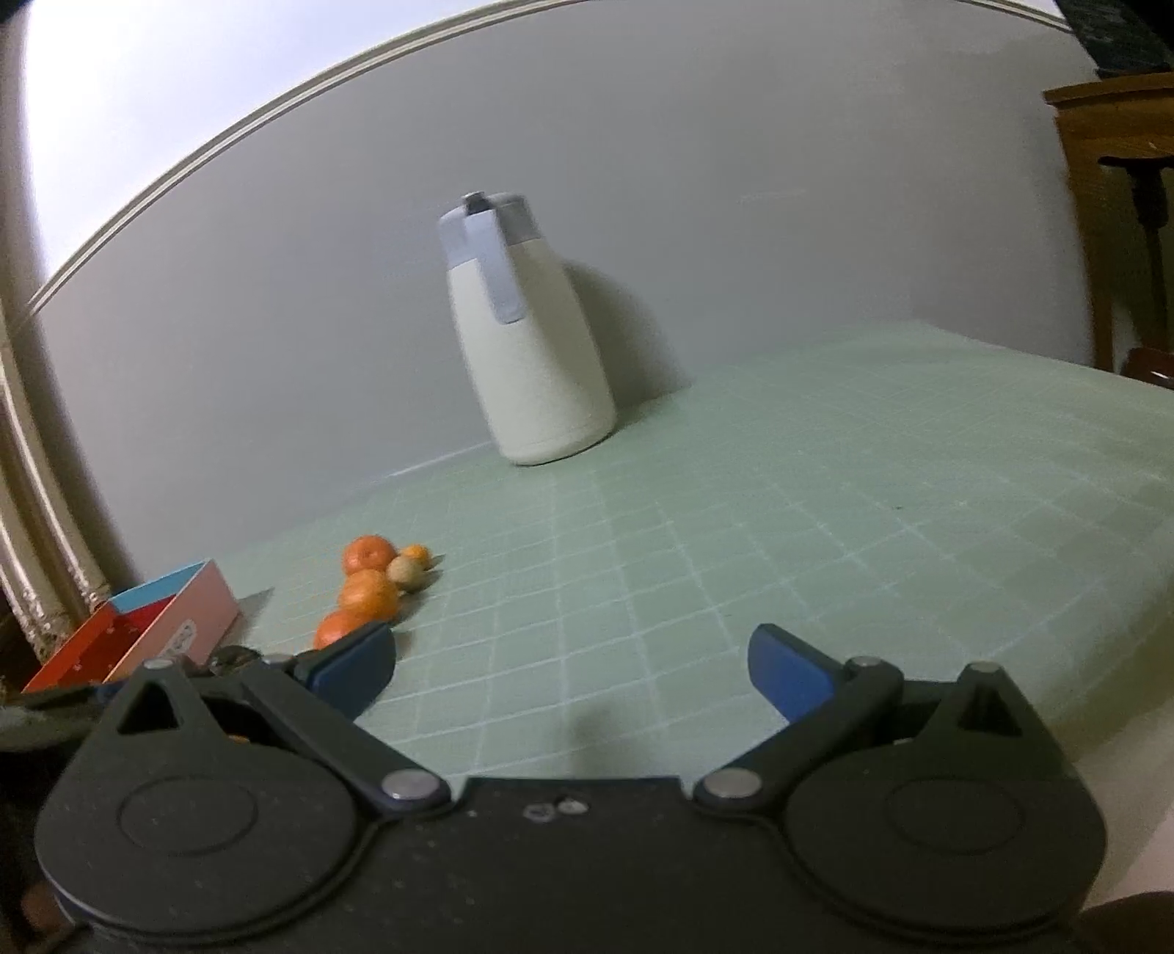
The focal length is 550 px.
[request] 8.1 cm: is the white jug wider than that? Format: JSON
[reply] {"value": true}
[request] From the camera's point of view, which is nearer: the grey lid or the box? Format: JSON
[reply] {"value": "box"}
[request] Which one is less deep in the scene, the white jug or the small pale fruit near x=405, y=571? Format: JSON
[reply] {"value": "small pale fruit"}
